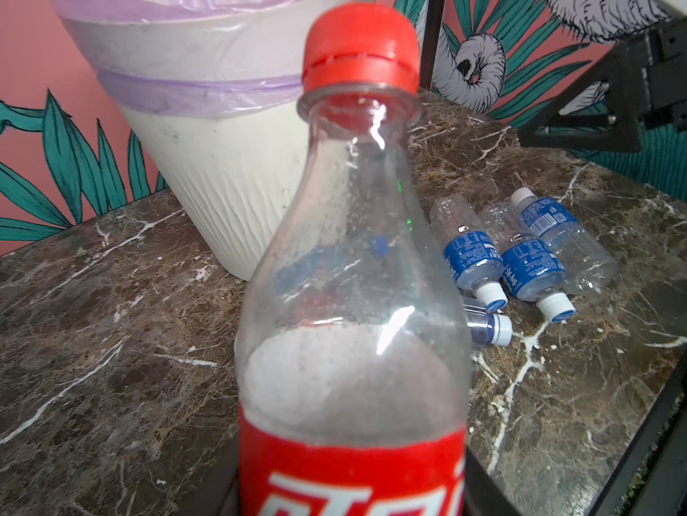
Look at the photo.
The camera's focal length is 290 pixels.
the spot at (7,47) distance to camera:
38.2 cm
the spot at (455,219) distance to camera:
39.8 cm
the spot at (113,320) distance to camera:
39.5 cm
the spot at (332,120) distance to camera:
7.1 cm
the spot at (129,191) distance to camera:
56.8 cm
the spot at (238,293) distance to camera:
41.3 cm
